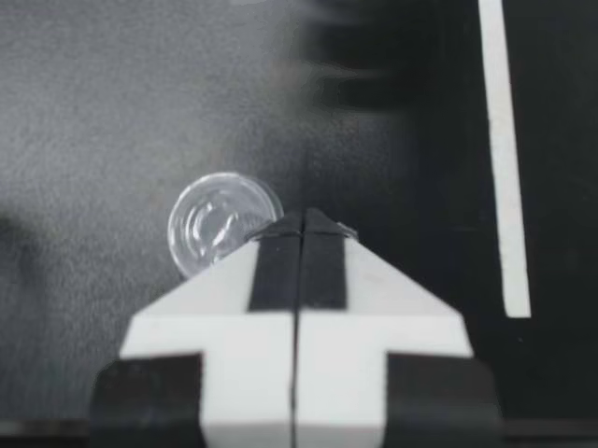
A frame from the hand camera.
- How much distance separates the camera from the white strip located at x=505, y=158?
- 24.2 cm
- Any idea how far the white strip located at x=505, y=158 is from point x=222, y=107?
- 12.4 cm
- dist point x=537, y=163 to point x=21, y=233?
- 23.0 cm
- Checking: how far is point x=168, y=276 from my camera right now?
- 25.8 cm
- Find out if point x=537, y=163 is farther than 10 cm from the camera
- yes
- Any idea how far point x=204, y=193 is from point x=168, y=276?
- 3.9 cm
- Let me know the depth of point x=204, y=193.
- 25.8 cm
